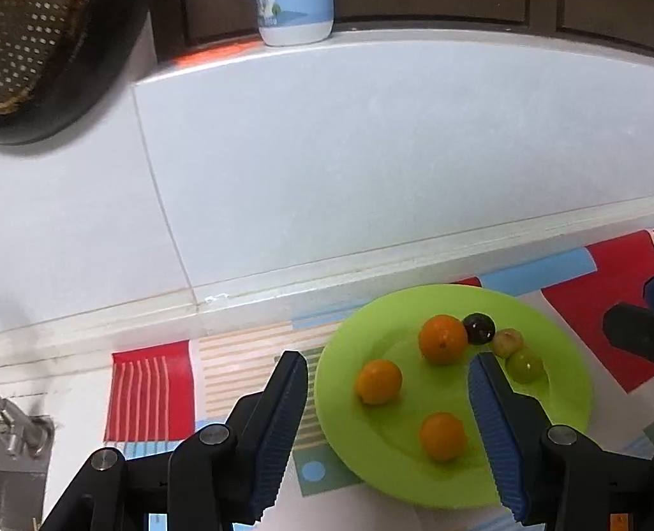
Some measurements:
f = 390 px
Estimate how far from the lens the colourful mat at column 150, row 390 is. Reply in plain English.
318 mm or so.
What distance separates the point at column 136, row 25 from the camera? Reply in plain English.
The point at column 136, row 25 sits about 205 mm away.
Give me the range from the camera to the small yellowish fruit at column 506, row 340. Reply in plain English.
Somewhere near 292 mm.
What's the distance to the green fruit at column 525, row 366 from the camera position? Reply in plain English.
That's 273 mm.
